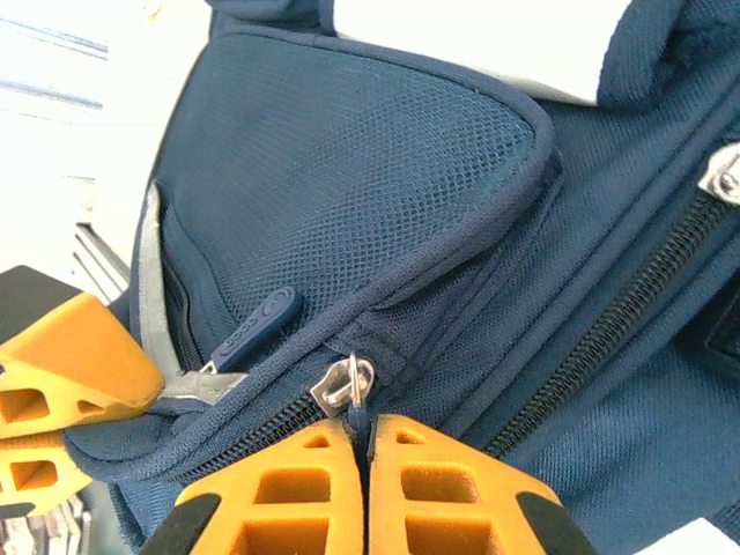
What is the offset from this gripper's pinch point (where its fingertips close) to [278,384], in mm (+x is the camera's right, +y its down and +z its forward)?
(-19, -11, 2)

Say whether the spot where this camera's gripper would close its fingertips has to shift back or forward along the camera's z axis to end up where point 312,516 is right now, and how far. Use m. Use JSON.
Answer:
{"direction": "back", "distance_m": 0.035}

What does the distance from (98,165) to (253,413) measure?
2.056ft

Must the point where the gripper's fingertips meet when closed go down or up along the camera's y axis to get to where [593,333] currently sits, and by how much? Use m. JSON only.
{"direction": "up", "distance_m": 0.020}

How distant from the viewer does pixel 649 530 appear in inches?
5.21

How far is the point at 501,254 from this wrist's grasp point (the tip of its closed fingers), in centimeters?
4.9

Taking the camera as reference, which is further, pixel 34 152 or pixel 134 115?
pixel 34 152

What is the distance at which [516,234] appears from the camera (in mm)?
103

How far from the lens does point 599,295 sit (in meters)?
0.105

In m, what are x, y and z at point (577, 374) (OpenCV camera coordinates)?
(0.050, 0.023, 0.107)

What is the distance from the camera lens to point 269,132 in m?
0.159

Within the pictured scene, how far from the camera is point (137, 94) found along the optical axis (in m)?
0.506

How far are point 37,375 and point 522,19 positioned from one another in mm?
148

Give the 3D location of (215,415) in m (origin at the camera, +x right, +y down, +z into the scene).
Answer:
(-0.032, 0.029, 0.095)

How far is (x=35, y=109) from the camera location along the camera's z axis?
585mm

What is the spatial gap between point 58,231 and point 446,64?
719 millimetres

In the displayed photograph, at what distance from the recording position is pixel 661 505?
0.417ft

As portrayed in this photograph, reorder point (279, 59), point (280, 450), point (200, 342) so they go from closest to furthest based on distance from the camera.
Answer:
point (280, 450), point (200, 342), point (279, 59)

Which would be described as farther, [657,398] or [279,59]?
[279,59]

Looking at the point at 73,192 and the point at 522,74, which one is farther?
the point at 73,192

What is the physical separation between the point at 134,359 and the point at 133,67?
1.625ft

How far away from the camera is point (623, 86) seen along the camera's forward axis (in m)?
0.102

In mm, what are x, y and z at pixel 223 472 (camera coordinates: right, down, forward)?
(-22, 30, 69)

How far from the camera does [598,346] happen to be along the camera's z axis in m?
0.106

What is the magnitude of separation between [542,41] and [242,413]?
0.361ft

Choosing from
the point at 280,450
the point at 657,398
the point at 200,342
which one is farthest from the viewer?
the point at 200,342

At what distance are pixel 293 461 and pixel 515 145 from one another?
0.260 feet
